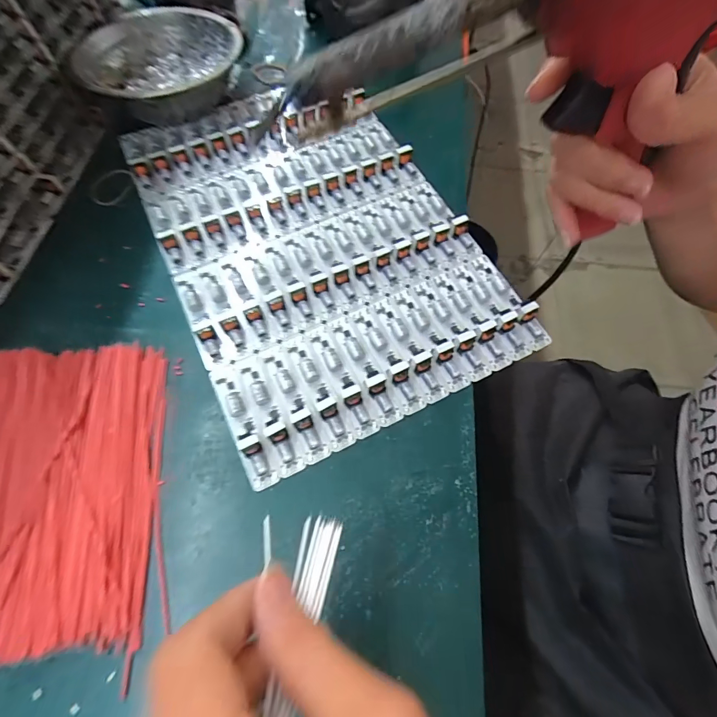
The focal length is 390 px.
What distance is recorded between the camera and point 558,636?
12.13 inches

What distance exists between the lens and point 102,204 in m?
0.291

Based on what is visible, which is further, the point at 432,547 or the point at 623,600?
the point at 623,600

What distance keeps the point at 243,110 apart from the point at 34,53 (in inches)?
5.74

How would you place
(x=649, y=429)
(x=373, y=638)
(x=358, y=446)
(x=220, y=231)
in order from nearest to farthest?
(x=373, y=638) → (x=358, y=446) → (x=220, y=231) → (x=649, y=429)

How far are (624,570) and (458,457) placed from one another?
0.185 m

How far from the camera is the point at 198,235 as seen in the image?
0.268 meters

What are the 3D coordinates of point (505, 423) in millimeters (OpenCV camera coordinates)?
(143, 64, 384)

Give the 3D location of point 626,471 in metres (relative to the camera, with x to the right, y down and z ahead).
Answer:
(0.208, 0.088, 0.305)

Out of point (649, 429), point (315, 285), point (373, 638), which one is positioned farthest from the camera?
point (649, 429)

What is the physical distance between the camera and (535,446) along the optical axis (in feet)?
1.170

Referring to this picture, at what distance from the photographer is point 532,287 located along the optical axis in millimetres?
1146

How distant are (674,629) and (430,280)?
0.291 metres

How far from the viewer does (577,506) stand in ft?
1.011

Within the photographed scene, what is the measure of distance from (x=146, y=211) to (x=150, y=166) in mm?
40

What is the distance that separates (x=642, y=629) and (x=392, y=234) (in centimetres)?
33.1

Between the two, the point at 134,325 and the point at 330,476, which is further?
the point at 134,325

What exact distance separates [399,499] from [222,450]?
0.326 ft

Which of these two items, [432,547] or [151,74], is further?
[151,74]

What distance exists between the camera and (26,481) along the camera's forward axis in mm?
196

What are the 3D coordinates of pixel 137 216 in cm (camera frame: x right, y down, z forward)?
(-15.9, -10.2, 28.3)

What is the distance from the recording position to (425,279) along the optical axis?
0.856 ft

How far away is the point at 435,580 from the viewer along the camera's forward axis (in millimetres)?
189
